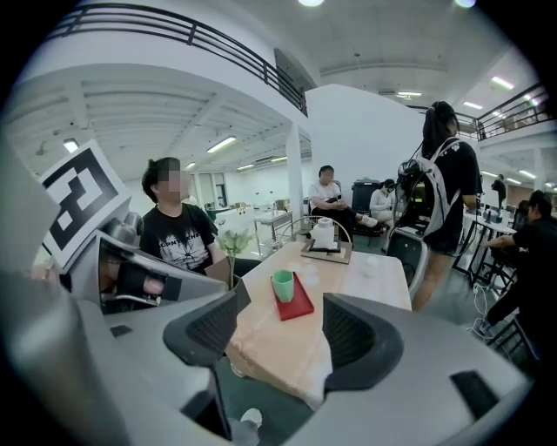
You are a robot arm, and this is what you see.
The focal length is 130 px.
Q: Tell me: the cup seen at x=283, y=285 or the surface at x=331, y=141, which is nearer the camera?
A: the cup seen at x=283, y=285
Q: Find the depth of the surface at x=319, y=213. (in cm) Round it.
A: 176 cm
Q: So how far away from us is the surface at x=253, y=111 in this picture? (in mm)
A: 2035 mm
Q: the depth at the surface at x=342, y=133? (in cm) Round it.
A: 250 cm
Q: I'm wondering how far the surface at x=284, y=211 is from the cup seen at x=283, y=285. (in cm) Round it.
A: 222 cm
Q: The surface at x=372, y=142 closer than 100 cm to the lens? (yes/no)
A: no
